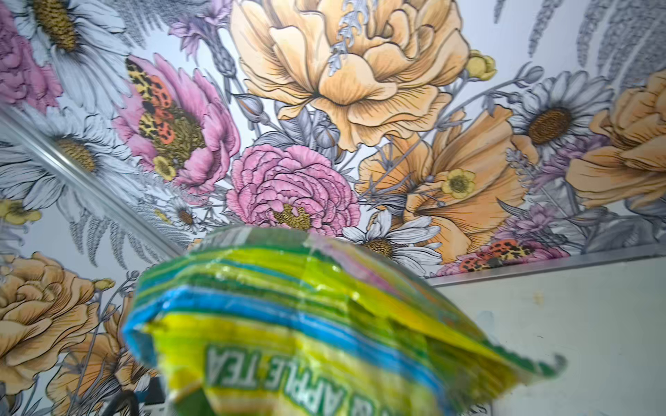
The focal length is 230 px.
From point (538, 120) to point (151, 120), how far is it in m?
0.724

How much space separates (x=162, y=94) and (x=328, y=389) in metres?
0.586

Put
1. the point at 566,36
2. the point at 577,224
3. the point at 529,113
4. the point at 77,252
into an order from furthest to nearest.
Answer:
the point at 77,252 > the point at 577,224 > the point at 529,113 > the point at 566,36

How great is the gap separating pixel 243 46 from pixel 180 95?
17.3 cm

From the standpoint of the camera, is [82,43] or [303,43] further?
[82,43]

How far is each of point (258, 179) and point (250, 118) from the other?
0.132 m

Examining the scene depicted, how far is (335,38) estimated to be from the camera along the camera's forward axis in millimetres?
349

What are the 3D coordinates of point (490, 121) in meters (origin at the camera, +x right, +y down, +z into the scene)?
(0.263, -0.148, 0.372)

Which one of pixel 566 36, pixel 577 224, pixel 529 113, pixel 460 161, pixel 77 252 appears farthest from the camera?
pixel 77 252

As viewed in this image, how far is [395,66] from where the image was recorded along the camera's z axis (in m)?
0.354

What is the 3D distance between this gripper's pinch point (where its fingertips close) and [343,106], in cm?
39.2

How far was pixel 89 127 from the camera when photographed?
0.548m

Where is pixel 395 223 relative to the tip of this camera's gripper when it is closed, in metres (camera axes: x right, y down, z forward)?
(0.161, -0.043, 0.447)

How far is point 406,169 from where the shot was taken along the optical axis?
1.486 ft

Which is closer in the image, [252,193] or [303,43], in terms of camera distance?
[303,43]

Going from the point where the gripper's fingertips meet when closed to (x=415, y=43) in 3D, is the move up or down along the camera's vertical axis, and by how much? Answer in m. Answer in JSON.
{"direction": "up", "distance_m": 0.287}

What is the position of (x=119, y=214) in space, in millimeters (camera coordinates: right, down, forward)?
(-618, -19, 694)

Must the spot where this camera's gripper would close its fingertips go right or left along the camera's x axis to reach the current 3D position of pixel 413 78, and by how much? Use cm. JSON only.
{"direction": "right", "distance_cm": 13.6}

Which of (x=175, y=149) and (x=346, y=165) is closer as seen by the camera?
(x=346, y=165)

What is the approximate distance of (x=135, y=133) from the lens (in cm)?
53.5

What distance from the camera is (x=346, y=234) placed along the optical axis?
59.8 cm

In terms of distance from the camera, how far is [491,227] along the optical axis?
1.636 ft

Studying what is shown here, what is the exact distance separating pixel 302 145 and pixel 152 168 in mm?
415

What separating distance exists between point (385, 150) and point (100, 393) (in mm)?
870

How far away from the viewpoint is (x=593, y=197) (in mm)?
417

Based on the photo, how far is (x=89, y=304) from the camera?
1.973ft

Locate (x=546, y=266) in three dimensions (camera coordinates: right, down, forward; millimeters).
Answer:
(482, 94, 509)
